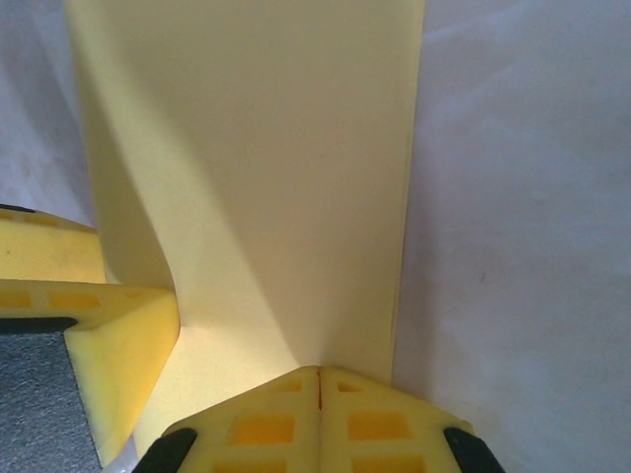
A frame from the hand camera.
**More than 0.2 meters between the camera and point (228, 281)?**
No

**Let me know the depth of point (178, 276). Roughly is fine. Reply in plain English.**
The distance from the camera to point (178, 276) is 0.12 meters.

**For this image, determine the depth of point (465, 101). Roughly is fine. Reply in plain English.**
The distance between the lens and point (465, 101) is 0.06 meters.

**Which of these is closer to the viewer: point (175, 380) or point (400, 242)? Reply in plain English.**
Between point (175, 380) and point (400, 242), the lens is nearest to point (400, 242).

